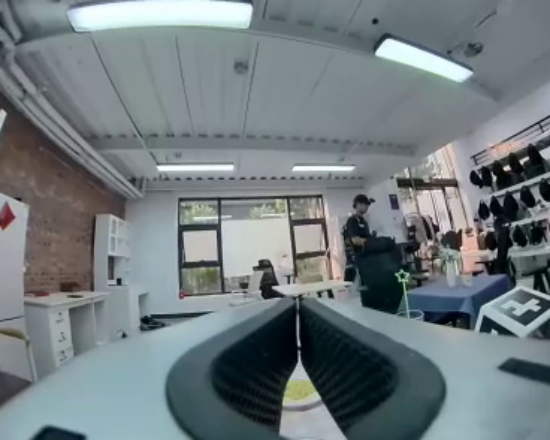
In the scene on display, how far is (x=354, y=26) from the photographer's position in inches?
56.27

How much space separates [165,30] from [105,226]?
312.7cm

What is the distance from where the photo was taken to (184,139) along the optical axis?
10.204ft

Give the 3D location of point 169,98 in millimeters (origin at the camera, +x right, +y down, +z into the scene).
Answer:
(-1233, -1349, 2247)

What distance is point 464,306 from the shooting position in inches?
43.81

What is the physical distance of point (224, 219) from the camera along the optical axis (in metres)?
4.845

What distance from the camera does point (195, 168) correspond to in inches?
131.96

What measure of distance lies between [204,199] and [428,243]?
18.360 ft

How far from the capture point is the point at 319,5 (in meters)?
1.254

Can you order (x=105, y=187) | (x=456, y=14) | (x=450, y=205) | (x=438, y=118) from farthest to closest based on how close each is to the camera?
(x=450, y=205) > (x=105, y=187) > (x=438, y=118) > (x=456, y=14)

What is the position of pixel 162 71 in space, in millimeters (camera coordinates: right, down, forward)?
(-1150, -1420, 1834)

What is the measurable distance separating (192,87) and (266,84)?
0.815 m

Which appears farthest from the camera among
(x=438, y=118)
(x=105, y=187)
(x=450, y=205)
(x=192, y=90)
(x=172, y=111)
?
(x=450, y=205)

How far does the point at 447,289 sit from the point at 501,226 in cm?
104.3

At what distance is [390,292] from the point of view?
6.818 feet

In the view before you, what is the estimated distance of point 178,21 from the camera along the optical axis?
3.438ft

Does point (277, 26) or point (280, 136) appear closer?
point (277, 26)

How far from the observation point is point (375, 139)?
361.0cm

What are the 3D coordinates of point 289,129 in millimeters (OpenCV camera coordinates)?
(197, -1338, 3159)

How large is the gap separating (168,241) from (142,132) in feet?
8.103

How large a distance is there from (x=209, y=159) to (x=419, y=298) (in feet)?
12.254

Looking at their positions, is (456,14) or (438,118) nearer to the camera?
(456,14)
